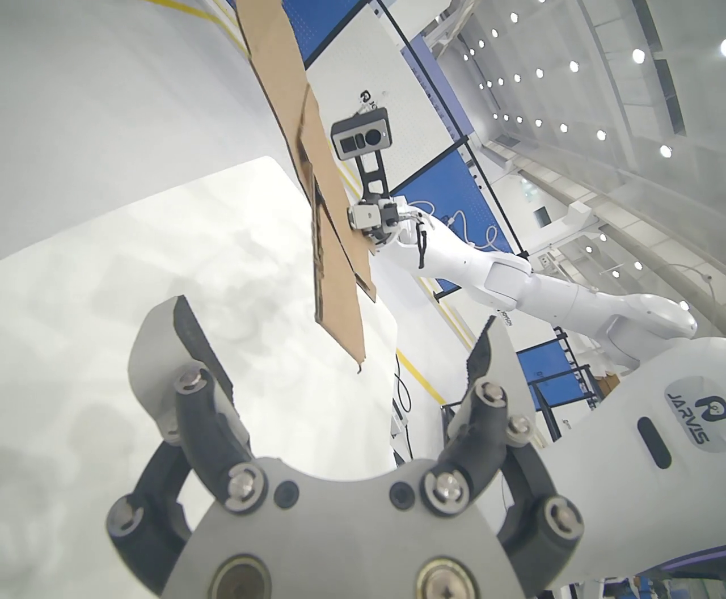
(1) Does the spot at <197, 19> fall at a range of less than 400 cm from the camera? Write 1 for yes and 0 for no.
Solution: 1
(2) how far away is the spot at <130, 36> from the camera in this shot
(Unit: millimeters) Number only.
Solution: 1294
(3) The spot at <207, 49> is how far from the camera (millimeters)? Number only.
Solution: 1862
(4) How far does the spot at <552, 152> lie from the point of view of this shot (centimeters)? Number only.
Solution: 521
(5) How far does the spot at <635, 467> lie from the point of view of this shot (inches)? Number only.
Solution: 13
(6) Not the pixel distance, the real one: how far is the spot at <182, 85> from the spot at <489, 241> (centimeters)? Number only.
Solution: 293
